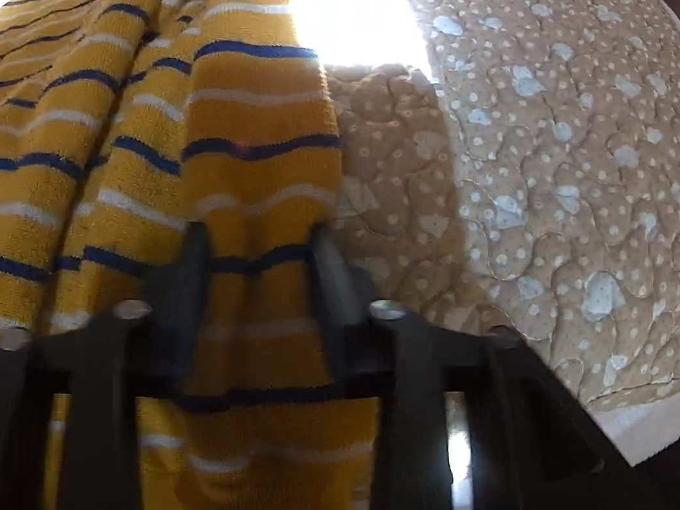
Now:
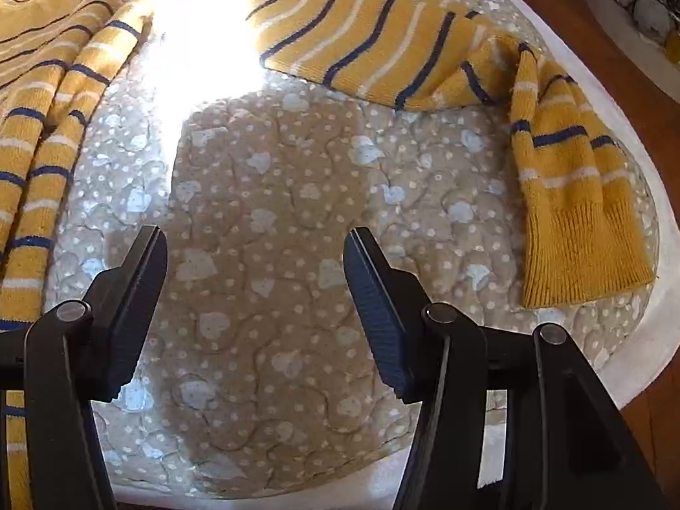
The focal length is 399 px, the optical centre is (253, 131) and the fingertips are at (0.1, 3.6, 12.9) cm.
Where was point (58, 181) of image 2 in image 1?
[166, 77]
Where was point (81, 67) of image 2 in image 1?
out of view
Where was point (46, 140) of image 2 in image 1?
[149, 44]
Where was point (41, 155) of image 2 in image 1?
[142, 60]
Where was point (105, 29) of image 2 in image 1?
out of view
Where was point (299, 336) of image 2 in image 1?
[476, 288]
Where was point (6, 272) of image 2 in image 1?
[83, 195]
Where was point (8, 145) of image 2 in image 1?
[100, 41]
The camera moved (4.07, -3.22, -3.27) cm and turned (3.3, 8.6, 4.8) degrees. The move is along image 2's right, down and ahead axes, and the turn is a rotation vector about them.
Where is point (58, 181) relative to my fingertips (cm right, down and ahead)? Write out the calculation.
In image 1: (166, 77)
Lens distortion: too large to triangulate
Depth by eye ≈ 20.1 cm
Right of the camera ≈ -10.8 cm
Down from the camera ≈ 2.8 cm
Offset = (right, down, depth) - fingertips = (-10.8, 2.8, 20.1) - (0.1, 3.6, 12.9) = (-10.9, -0.8, 7.2) cm
Between the fingers? no
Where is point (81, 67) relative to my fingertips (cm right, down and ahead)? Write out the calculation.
In image 1: out of view, so can't triangulate
Depth by eye ≈ 24.3 cm
Right of the camera ≈ -11.3 cm
Down from the camera ≈ -4.2 cm
Offset = (right, down, depth) - fingertips = (-11.3, -4.2, 24.3) - (0.1, 3.6, 12.9) = (-11.4, -7.8, 11.4) cm
Between the fingers? no
